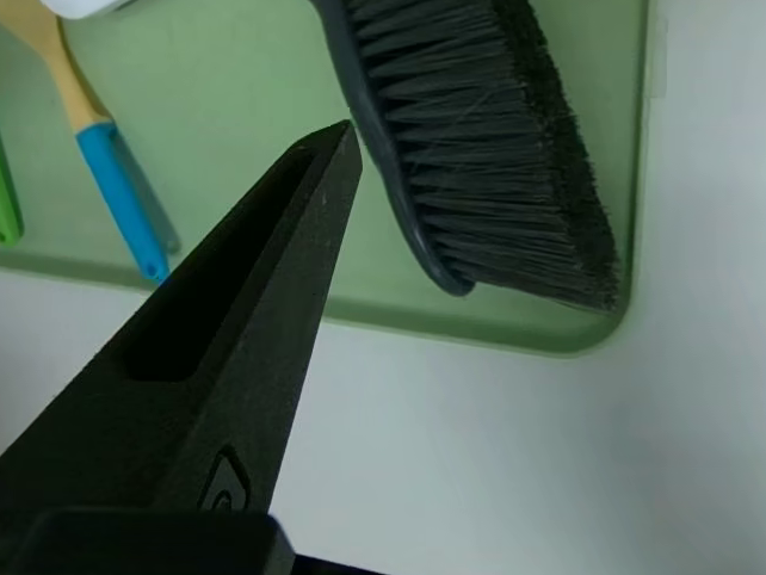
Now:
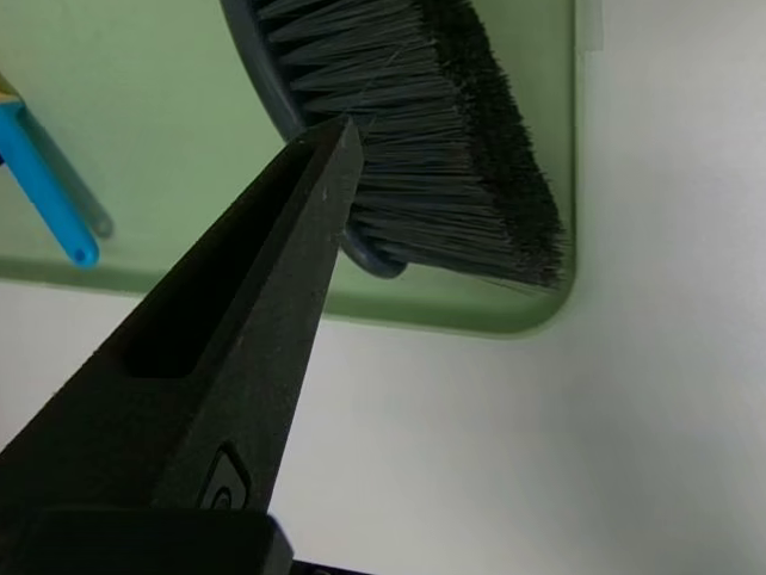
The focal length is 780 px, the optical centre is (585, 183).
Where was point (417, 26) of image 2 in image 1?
[508, 70]
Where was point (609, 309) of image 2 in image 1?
[657, 333]
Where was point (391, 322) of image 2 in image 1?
[453, 337]
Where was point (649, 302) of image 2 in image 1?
[695, 328]
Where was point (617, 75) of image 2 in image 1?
[676, 120]
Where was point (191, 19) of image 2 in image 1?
[287, 51]
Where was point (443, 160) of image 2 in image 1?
[526, 190]
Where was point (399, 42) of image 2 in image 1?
[492, 84]
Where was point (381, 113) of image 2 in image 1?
[470, 146]
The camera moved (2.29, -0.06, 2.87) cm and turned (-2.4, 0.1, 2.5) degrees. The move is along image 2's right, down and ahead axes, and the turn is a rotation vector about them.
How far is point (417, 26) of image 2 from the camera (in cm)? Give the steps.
Same point in image 1: (508, 70)
Lens distortion: small
Without the rotation = (508, 70) rotated by (2.4, -0.1, -2.5) degrees = (500, 40)
Parallax in x = 500 - 417 = 83 px
Pixels from centre = 500 - 585 = -85 px
Depth = (focal length * move right - pixels from centre * move ahead) / parallax = (780 * 2.29 - (-85) * 2.87) / 83 = (1786.2 - (-243.95)) / 83 = 2030.15 / 83 = 24.5 cm
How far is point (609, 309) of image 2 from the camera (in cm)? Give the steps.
Same point in image 1: (657, 333)
Lens distortion: small
Without the rotation = (657, 333) rotated by (2.4, -0.1, -2.5) degrees = (661, 296)
Parallax in x = 661 - 609 = 52 px
Pixels from centre = 661 - 585 = 76 px
Depth = (focal length * move right - pixels from centre * move ahead) / parallax = (780 * 2.29 - 76 * 2.87) / 52 = (1786.2 - 218.12) / 52 = 1568.08 / 52 = 30.2 cm
